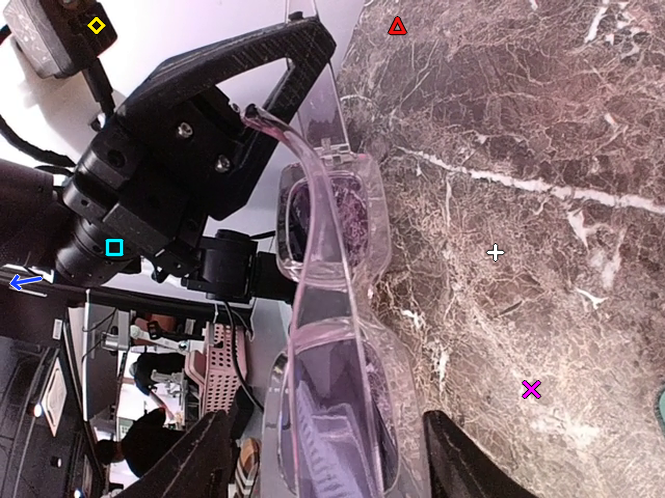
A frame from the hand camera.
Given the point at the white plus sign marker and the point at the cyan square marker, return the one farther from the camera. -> The point at the white plus sign marker.
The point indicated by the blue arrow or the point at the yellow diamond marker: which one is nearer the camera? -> The point at the yellow diamond marker.
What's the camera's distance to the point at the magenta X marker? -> ~150 mm.
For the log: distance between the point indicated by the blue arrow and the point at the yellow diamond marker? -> ~813 mm.
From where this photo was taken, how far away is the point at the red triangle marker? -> ~347 mm.
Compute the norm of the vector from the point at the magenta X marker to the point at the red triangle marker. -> ~383 mm.
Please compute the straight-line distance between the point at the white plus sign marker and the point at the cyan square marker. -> ~211 mm.
